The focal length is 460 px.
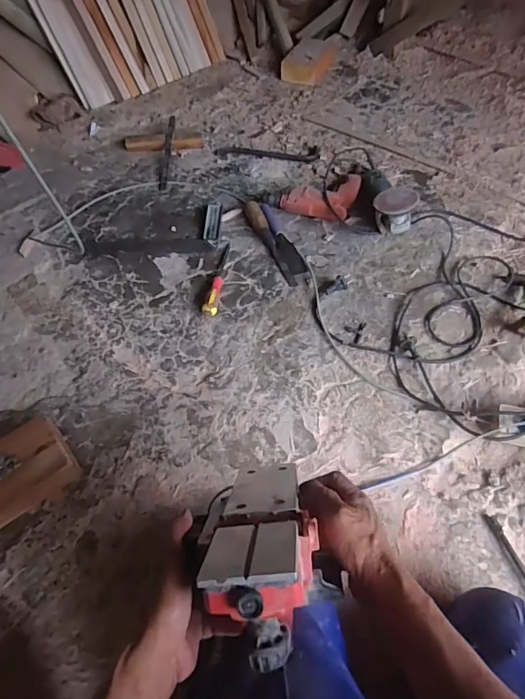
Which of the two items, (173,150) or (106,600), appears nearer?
(106,600)

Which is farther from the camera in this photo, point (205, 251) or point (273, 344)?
point (205, 251)

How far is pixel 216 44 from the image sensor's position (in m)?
1.687

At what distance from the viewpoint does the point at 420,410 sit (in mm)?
843

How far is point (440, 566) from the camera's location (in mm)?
698

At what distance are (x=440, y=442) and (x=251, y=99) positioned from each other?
4.261ft

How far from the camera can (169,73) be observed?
1611mm

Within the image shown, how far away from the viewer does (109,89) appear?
1.544 meters

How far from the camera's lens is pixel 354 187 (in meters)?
1.169

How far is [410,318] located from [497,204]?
1.467 feet

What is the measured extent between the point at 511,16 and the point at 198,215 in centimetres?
134.5

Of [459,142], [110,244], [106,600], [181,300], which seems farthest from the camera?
[459,142]

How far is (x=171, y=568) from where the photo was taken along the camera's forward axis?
0.400m

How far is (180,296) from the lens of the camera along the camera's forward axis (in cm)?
104.8

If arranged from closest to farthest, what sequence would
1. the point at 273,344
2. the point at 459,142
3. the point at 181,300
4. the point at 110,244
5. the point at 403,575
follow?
the point at 403,575 → the point at 273,344 → the point at 181,300 → the point at 110,244 → the point at 459,142

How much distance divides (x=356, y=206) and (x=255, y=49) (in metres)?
0.994

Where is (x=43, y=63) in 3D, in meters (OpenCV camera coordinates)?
(-0.729, -0.951, 1.535)

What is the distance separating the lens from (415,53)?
1635 mm

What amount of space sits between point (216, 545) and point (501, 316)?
803 millimetres

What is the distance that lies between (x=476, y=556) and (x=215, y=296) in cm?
68.0

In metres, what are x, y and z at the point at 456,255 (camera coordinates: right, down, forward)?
(0.446, -0.218, 1.065)

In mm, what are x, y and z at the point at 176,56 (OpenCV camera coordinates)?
(-301, -1020, 1610)

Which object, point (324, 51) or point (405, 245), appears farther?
point (324, 51)
